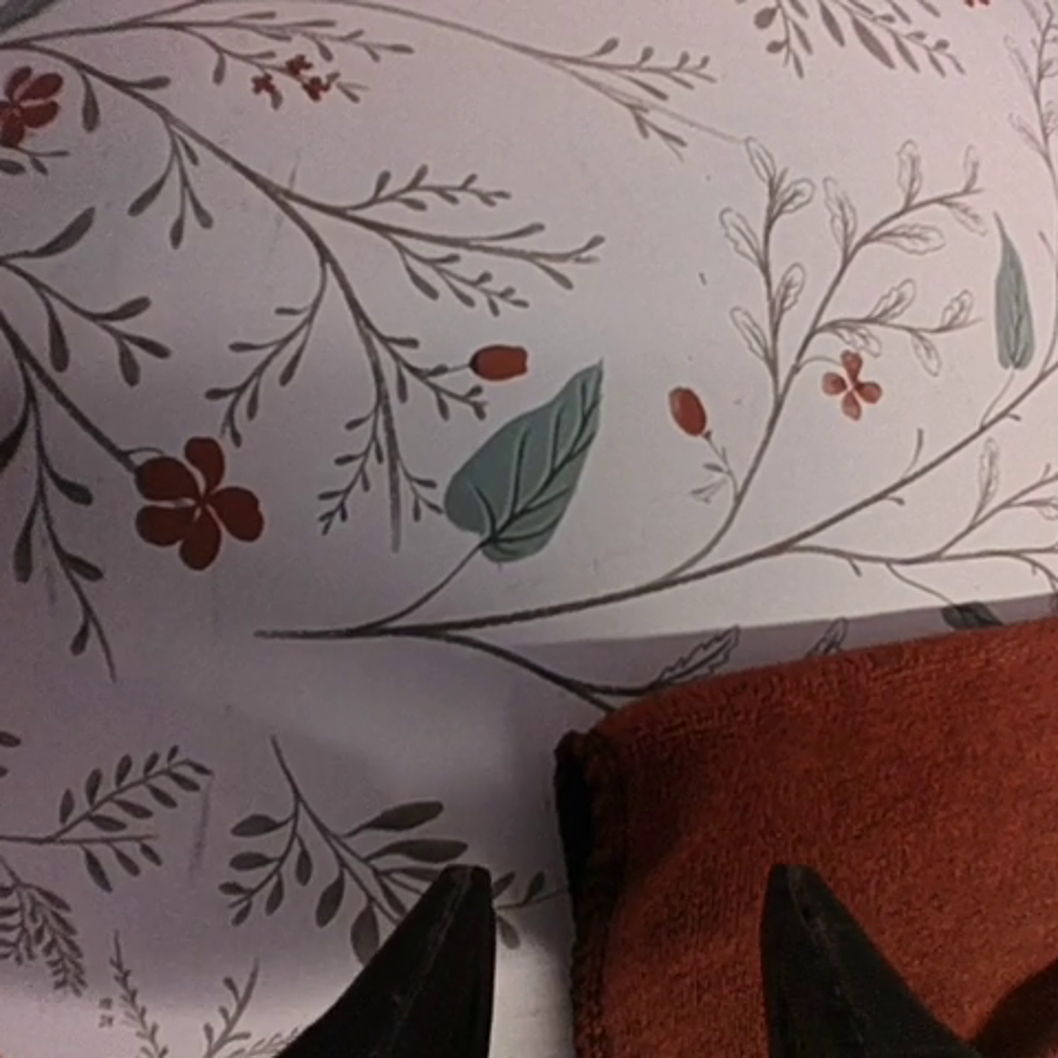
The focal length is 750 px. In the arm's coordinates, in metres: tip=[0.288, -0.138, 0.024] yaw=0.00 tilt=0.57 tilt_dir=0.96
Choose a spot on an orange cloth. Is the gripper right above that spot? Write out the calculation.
Orange cloth: pixel (1045, 810)
Going straight down, the gripper lands at: (594, 855)
Offset right in the image ≈ 0.103 m
Offset up in the image ≈ -0.013 m (measured in the arm's xy plane; from this camera angle, the point appears above the landing spot)
Image right, in the arm's axes = (cos(yaw), sin(yaw)) = (cos(0.00), sin(0.00)) = (1.000, 0.000)
Image up, in the arm's axes = (-sin(yaw), cos(yaw)) = (0.000, 1.000)
Move = offset right * image right + offset up * image up = 0.103 * (1.000, 0.000) + (-0.013) * (0.000, 1.000) = (0.103, -0.013) m
Goal = tip + move = (0.288, -0.138) + (0.103, -0.013) = (0.391, -0.151) m
Length of the move = sqrt(0.103^2 + (-0.013)^2) = 0.104 m
Lined up (within 0.02 m)? 0.104 >= 0.02, so no
